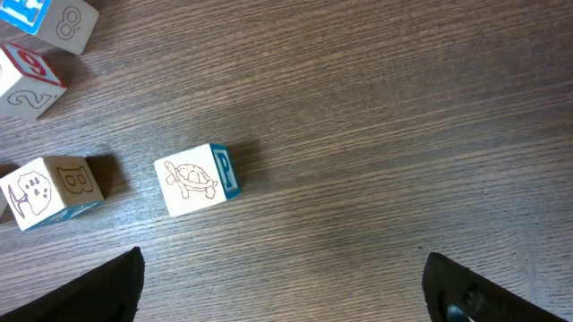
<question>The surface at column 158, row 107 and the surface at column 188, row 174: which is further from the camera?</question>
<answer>The surface at column 158, row 107.</answer>
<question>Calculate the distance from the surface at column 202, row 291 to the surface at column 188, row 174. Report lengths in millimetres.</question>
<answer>78 millimeters.</answer>
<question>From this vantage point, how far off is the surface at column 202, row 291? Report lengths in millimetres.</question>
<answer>173 millimeters.</answer>
